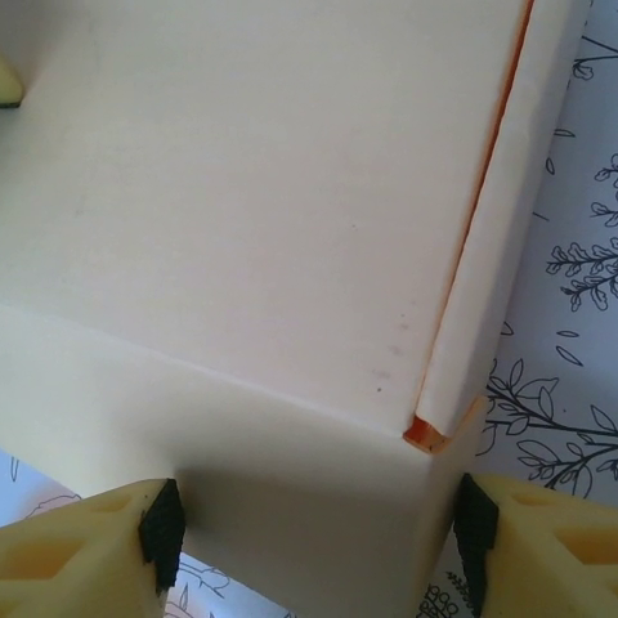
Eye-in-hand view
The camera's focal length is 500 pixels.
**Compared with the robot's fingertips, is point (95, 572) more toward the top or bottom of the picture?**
bottom

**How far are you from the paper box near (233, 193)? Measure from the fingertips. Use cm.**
~6.0 centimetres

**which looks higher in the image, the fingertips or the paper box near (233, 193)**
the paper box near (233, 193)

